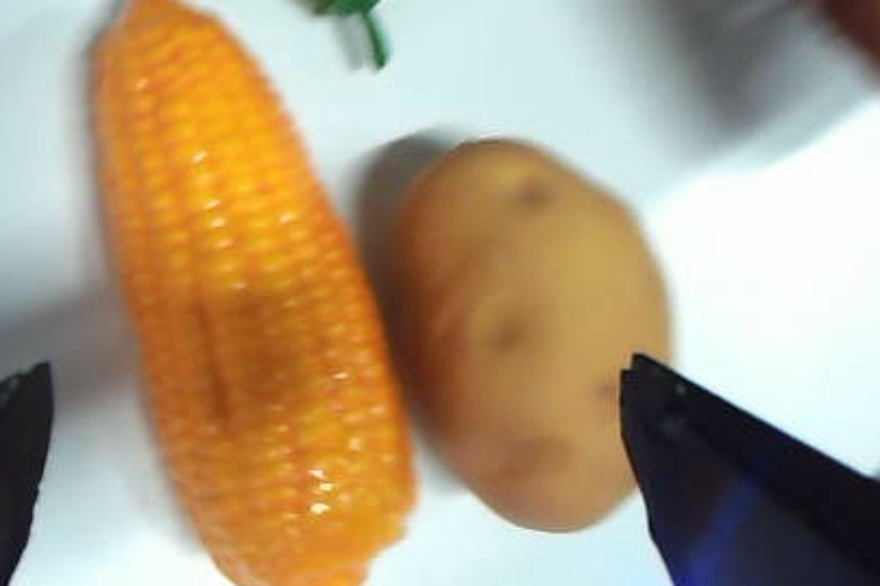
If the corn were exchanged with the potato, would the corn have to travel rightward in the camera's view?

Yes

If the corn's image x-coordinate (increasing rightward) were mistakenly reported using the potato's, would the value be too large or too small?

Too large

